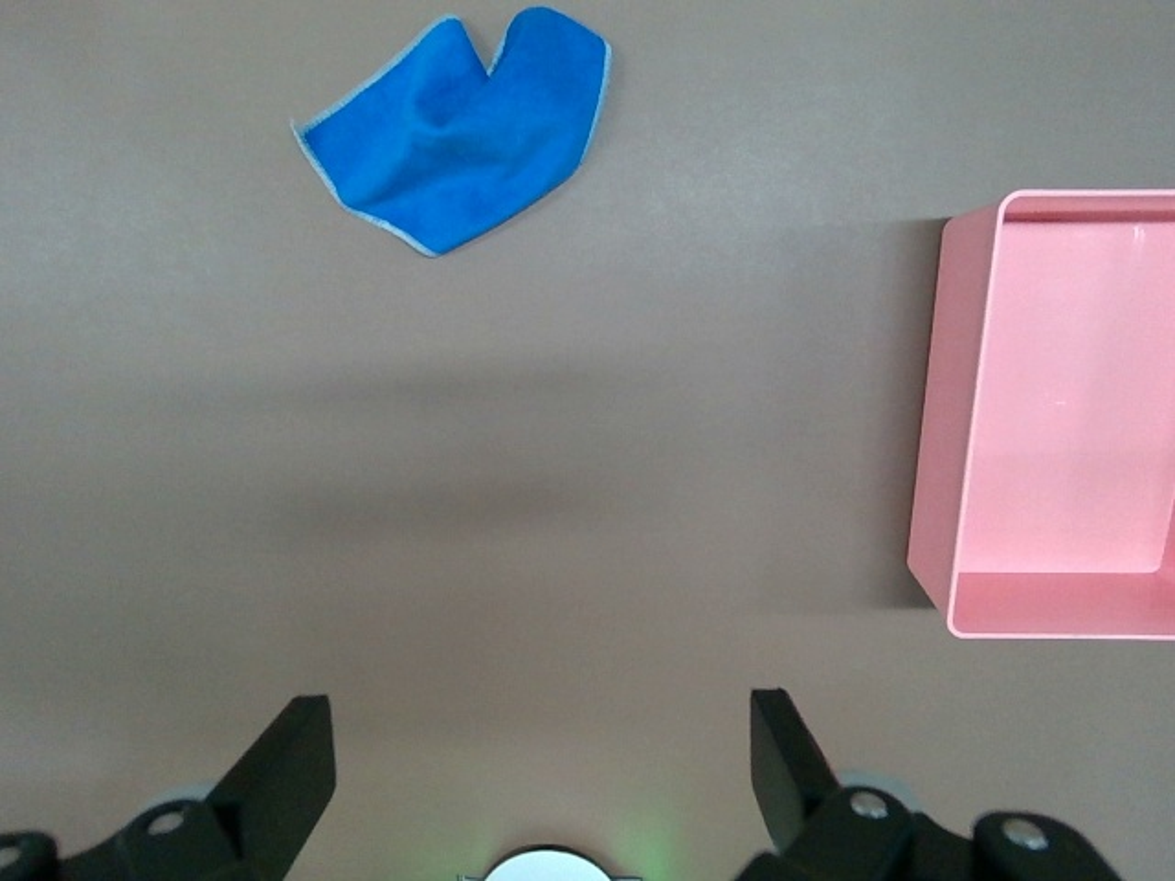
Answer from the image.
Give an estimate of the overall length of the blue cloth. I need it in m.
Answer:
0.230
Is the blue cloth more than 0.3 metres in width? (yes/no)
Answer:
no
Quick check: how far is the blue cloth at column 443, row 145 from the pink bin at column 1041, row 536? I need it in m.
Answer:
0.594
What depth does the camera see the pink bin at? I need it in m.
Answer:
0.609
